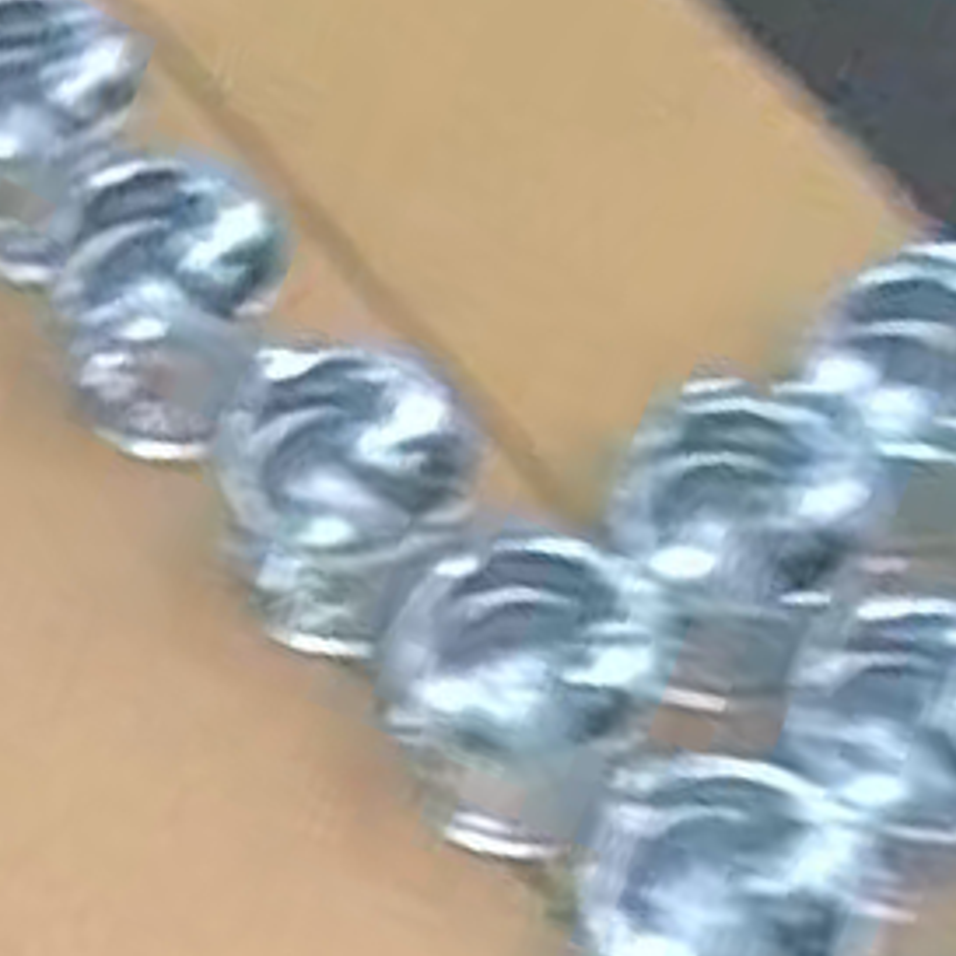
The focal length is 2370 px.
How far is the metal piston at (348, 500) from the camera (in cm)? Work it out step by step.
Endpoints: (348, 343), (348, 659)
Physical size ≈ 11.9 cm
Apparent size = 659 - 343 = 316 px
Distance = focal length * physical size / apparent size = 2370 * 11.9 / 316 = 89.2 cm
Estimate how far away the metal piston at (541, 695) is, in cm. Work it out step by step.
Endpoints: (523, 532), (523, 861)
Physical size ≈ 11.8 cm
Apparent size = 861 - 532 = 329 px
Distance = focal length * physical size / apparent size = 2370 * 11.8 / 329 = 85.0 cm
